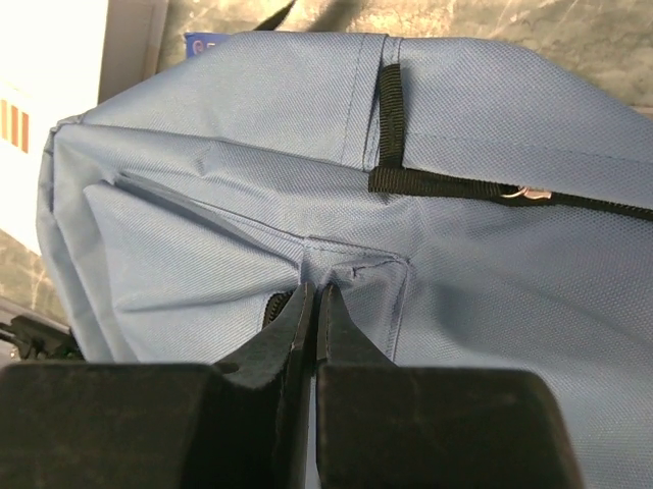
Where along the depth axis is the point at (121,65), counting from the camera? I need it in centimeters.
23.6
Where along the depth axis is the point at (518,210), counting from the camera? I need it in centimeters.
16.1
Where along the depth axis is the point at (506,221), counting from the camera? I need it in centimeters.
16.4
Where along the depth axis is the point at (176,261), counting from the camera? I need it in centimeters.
20.8
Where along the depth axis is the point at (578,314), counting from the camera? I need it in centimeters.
15.4
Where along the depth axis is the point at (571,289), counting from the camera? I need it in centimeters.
15.6
